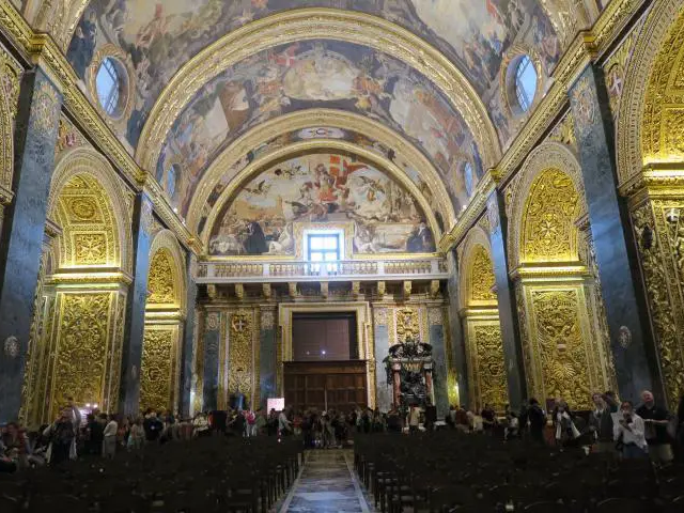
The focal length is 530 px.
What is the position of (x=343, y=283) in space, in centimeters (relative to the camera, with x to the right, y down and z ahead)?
(6, 111, 2186)

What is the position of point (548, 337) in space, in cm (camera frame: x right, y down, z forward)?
(523, 204, 1356)

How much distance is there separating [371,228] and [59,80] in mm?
14302

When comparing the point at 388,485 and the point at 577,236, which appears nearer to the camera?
the point at 388,485

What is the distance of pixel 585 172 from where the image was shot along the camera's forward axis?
10.2 meters

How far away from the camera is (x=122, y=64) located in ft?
44.2

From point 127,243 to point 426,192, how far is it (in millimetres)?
12465

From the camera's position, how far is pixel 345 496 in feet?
27.2

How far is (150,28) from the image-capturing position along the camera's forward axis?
13653 millimetres

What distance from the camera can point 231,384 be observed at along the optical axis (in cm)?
2088

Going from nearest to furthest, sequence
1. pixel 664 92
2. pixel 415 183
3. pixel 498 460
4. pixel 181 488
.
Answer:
1. pixel 181 488
2. pixel 498 460
3. pixel 664 92
4. pixel 415 183

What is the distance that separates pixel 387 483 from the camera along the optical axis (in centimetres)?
739

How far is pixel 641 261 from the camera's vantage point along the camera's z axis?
28.5 ft

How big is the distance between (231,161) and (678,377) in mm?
17077

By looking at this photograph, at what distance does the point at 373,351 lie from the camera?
841 inches

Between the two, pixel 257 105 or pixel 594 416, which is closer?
pixel 594 416

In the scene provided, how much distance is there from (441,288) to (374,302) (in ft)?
9.34

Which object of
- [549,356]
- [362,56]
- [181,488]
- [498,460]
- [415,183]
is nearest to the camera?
[181,488]

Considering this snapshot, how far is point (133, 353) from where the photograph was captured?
13735 mm

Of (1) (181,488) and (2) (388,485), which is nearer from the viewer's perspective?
(1) (181,488)

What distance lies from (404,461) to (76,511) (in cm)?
411

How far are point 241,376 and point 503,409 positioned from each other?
9893 mm

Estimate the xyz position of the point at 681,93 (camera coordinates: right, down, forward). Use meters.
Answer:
(5.58, -2.68, 8.83)
